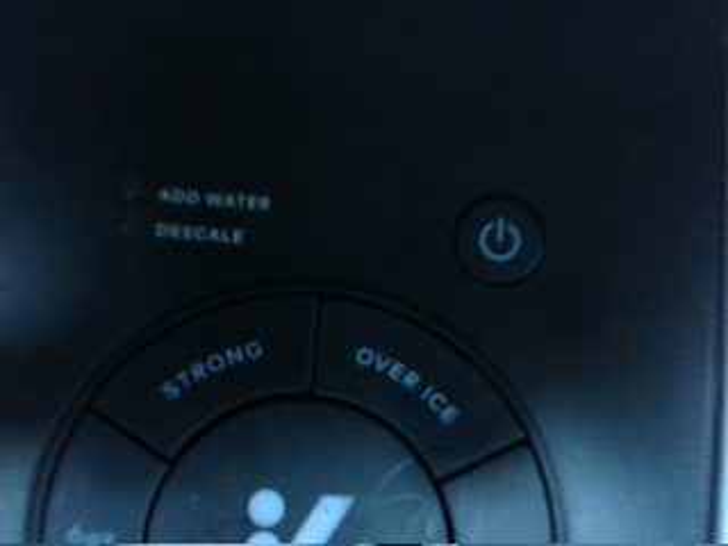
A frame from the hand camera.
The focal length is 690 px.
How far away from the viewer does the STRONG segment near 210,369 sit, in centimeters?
9.1 centimeters
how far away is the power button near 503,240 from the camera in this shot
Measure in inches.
3.7 inches
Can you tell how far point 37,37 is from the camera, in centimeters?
9.5 centimeters
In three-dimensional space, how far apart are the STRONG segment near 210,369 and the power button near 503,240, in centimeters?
4.3 centimeters
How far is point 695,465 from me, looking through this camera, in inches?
3.7 inches
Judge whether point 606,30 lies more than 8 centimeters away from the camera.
yes
